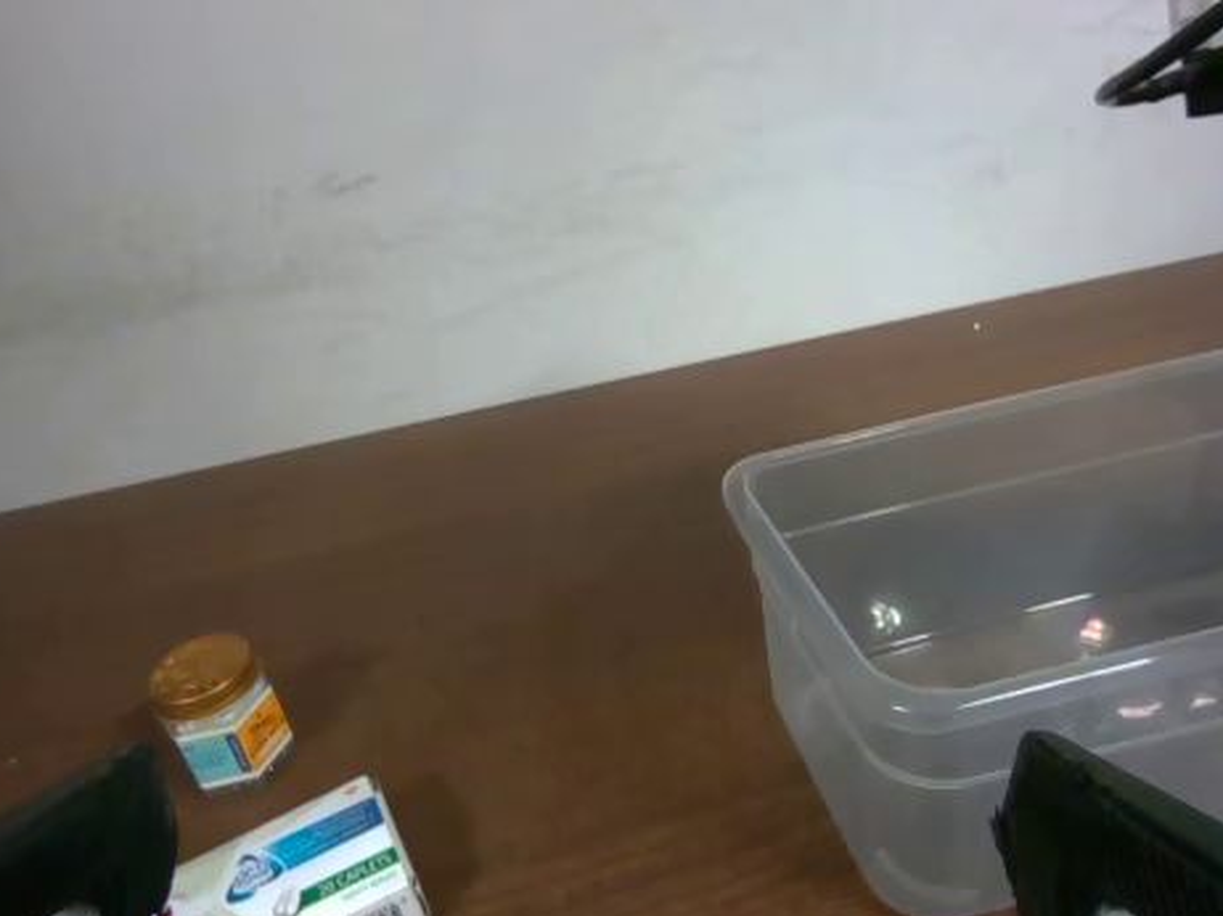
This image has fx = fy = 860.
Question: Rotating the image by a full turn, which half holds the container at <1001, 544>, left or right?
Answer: right

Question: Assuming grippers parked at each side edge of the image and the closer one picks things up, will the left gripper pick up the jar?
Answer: yes

